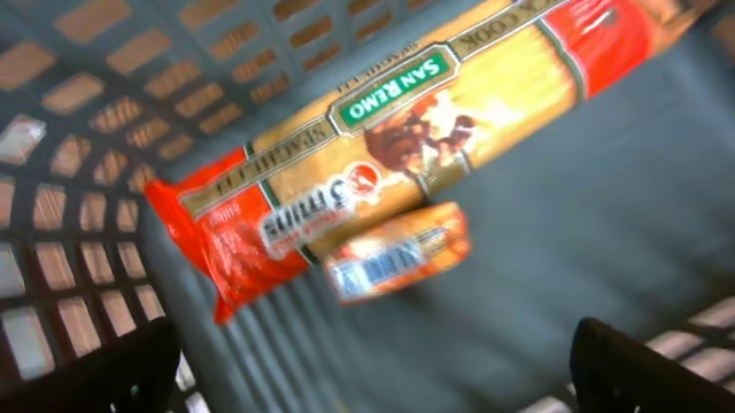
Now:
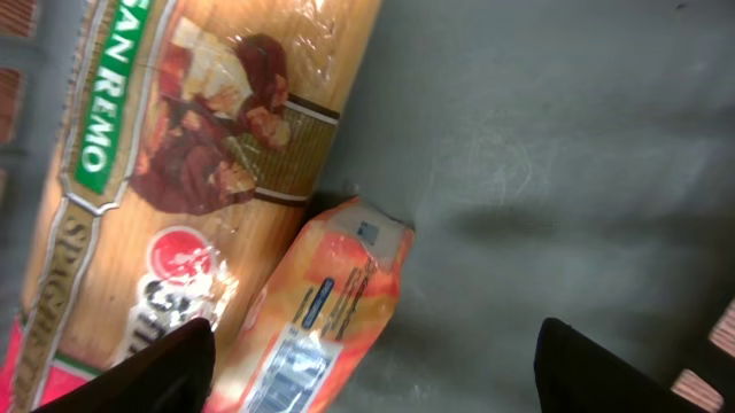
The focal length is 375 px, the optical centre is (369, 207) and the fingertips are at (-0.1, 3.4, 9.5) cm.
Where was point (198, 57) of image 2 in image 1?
[439, 107]
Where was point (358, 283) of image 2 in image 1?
[451, 239]
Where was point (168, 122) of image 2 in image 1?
[405, 121]
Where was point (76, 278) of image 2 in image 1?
[302, 153]
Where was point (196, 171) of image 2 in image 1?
[401, 149]
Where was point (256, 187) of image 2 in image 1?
[419, 175]
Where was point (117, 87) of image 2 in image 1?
[394, 93]
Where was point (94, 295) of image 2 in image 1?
[307, 166]
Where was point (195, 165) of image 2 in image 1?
[402, 146]
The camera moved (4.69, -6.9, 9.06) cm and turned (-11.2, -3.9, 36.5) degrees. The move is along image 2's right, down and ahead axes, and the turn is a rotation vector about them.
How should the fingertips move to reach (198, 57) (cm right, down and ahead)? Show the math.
In image 1: (439, 107)
Lens distortion: small
Without the rotation = (439, 107) rotated by (11.2, 3.9, -36.5) degrees = (366, -7)
Disparity in x = 366 - 198 = 168 px
Pixels from centre = 366 - 369 = -3 px
Depth = (focal length * move right - pixels from centre * move ahead) / disparity = (375 * 4.69 - (-3) * 9.06) / 168 = (1758.75 - (-27.18)) / 168 = 1785.93 / 168 = 10.6 cm
Right of the camera = (x - centre x) * depth / focal length = (198 - 369) * 10.6 / 375 = -4.8 cm
Down from the camera = (y - centre y) * depth / focal length = (57 - 207) * 10.6 / 375 = -4.2 cm
From the fingertips = (right, down, depth) - fingertips = (-4.8, -4.2, 10.6) - (-0.1, 3.4, 9.5) = (-4.7, -7.6, 1.1) cm
Is that point where the fingertips would close? no
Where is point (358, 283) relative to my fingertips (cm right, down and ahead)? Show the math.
In image 1: (451, 239)
Lens distortion: small
Without the rotation = (451, 239) rotated by (11.2, 3.9, -36.5) degrees = (458, 105)
Disparity in y = 105 - 283 = -178 px
Pixels from centre = 105 - 207 = -102 px
Depth = (focal length * move down - pixels from centre * move ahead) / disparity = (375 * (-6.9) - (-102) * 9.06) / (-178) = (-2587.5 - (-924.12)) / (-178) = -1663.38 / (-178) = 9.3 cm
Right of the camera = (x - centre x) * depth / focal length = (358 - 369) * 9.3 / 375 = -0.3 cm
Down from the camera = (y - centre y) * depth / focal length = (283 - 207) * 9.3 / 375 = 1.9 cm
From the fingertips = (right, down, depth) - fingertips = (-0.3, 1.9, 9.3) - (-0.1, 3.4, 9.5) = (-0.2, -1.5, -0.2) cm
Is that point where the fingertips would close? maybe
